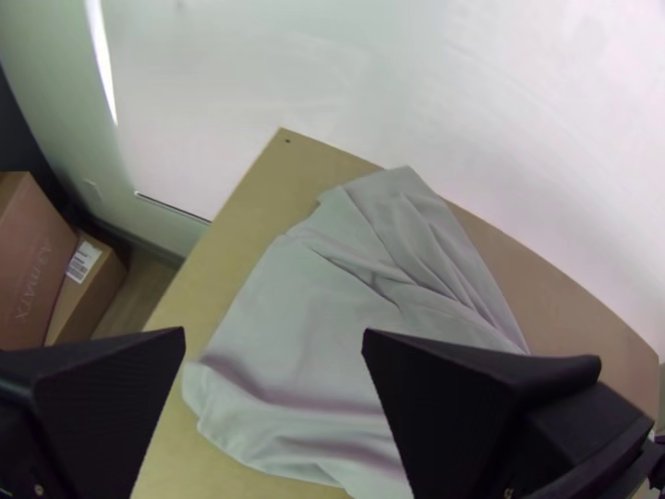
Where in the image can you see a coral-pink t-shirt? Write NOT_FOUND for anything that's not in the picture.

NOT_FOUND

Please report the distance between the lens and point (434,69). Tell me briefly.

Around 13.8 in.

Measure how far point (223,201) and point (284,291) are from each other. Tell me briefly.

Just about 18.3 in.

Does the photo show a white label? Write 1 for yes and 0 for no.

1

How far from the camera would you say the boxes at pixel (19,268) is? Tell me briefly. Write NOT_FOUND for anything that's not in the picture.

Its depth is about 23.1 in.

